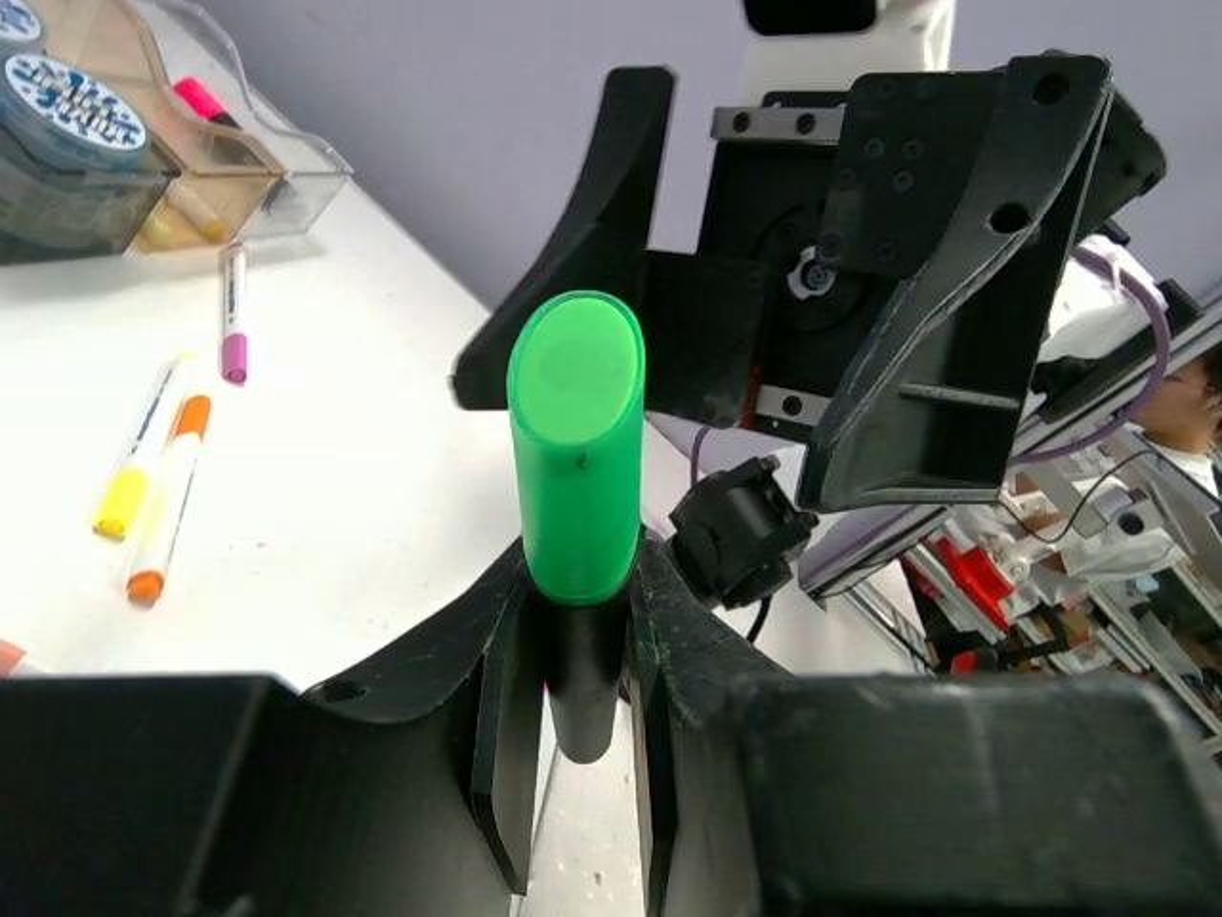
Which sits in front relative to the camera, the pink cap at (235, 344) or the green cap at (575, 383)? The green cap.
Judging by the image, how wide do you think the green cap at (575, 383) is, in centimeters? 1.5 centimeters.
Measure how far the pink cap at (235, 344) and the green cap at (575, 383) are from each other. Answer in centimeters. 41.3 centimeters.
